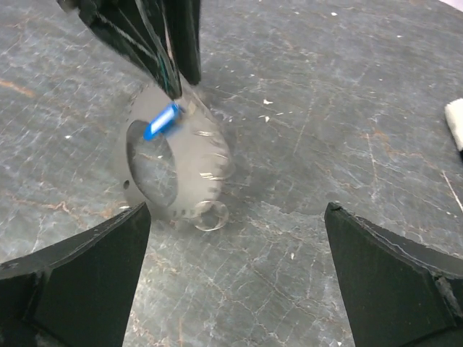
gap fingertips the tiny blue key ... 17 cm.
